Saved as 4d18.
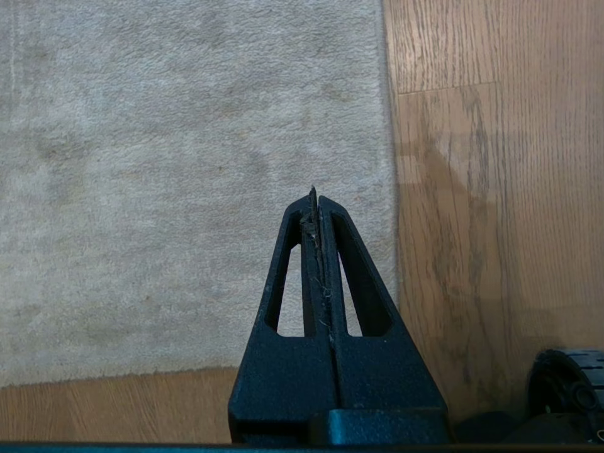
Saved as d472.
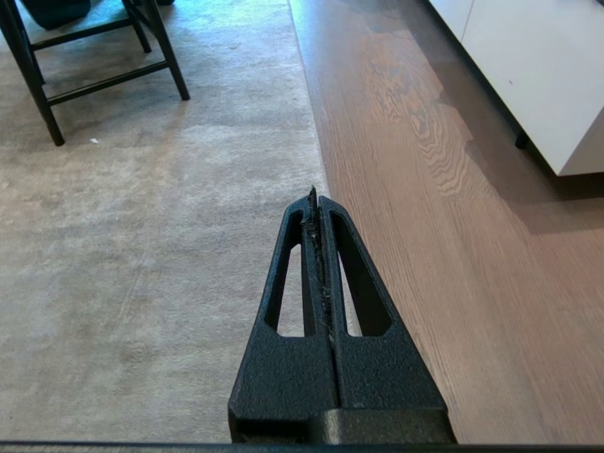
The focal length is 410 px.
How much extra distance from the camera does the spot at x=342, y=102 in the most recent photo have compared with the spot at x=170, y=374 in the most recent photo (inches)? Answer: The spot at x=342, y=102 in the most recent photo is farther by 20.8 inches.
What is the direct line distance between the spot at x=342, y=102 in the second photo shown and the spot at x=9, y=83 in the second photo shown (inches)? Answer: Estimated: 46.0 inches.
